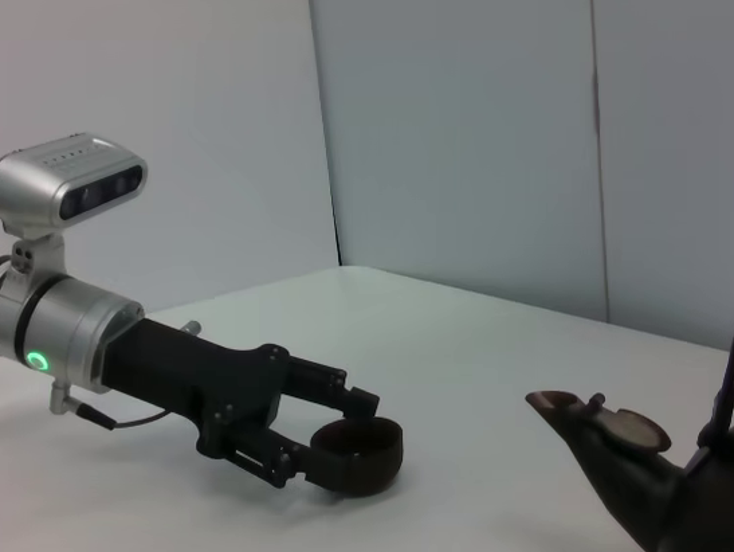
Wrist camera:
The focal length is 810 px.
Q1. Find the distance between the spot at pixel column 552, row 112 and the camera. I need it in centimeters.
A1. 69.1 cm

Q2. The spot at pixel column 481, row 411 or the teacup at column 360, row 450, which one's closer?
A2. the teacup at column 360, row 450

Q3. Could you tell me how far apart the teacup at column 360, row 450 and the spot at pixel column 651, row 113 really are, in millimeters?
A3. 345 mm

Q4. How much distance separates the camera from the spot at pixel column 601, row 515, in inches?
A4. 15.6 in

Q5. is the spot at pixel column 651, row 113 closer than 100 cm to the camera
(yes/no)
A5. yes

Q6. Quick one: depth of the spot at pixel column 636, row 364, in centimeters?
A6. 58.2 cm

